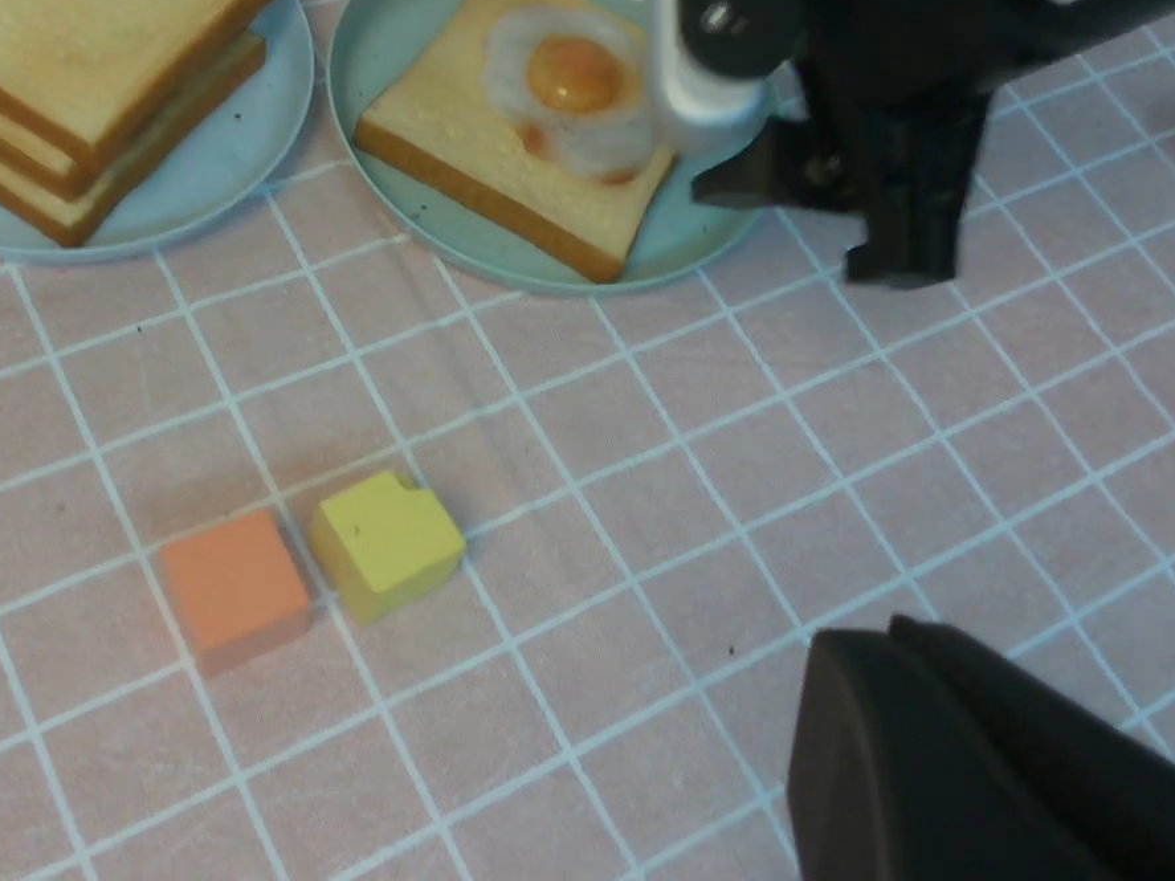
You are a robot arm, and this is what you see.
The true width of the orange block is 0.039 meters.
Looking at the orange block and the toast slice at pixel [69, 220], what sits nearer the lens is the orange block.
Measured in 3D, the distance from the fried egg at pixel [563, 61] to the toast slice at pixel [69, 220] is 0.208 meters.
